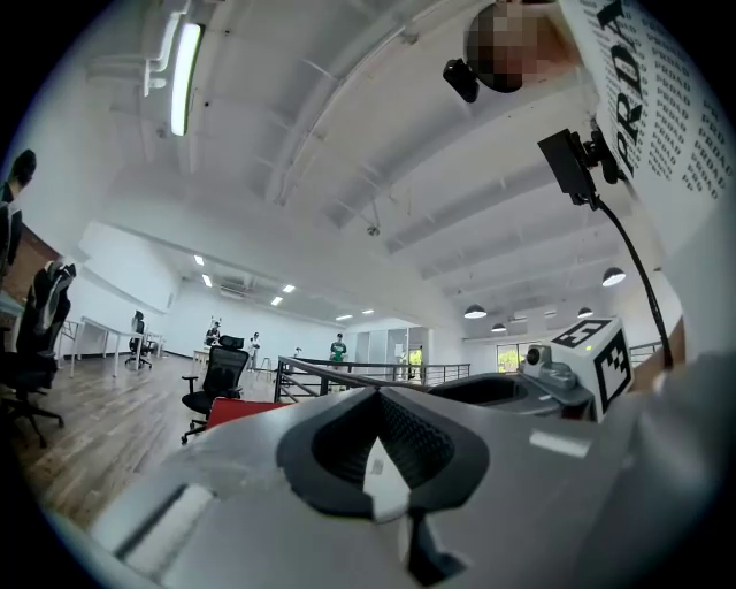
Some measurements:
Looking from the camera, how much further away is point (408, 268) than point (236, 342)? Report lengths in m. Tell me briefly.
Roughly 2.68 m farther from the camera.
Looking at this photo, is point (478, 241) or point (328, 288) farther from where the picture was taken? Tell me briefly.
Farther: point (478, 241)
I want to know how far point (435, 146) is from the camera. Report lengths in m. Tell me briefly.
Looks like 1.60 m.
